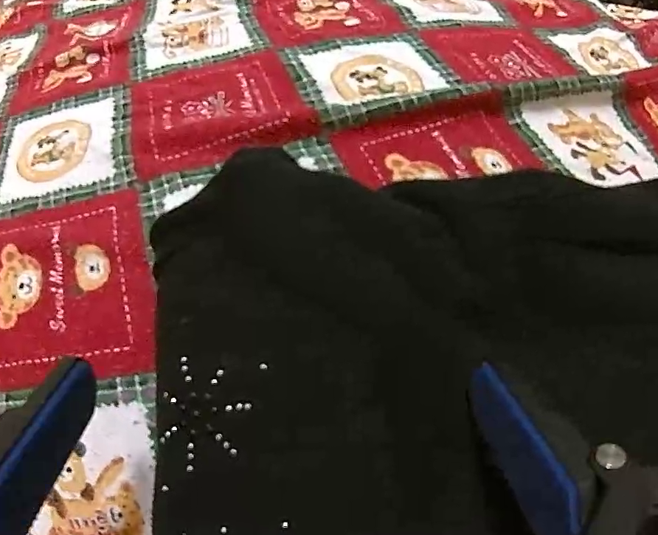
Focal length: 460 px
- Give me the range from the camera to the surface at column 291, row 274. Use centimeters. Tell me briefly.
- The surface at column 291, row 274 is at a depth of 13.6cm.
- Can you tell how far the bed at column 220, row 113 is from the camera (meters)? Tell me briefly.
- The z-distance from the camera to the bed at column 220, row 113 is 0.233m.
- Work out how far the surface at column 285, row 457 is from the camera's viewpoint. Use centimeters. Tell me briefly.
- The distance between the lens and the surface at column 285, row 457 is 11.2cm.
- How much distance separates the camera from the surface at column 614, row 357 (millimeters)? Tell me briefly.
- The distance from the camera to the surface at column 614, row 357 is 121mm.
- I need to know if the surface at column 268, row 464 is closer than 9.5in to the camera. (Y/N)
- Y
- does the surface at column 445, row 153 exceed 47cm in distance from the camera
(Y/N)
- N
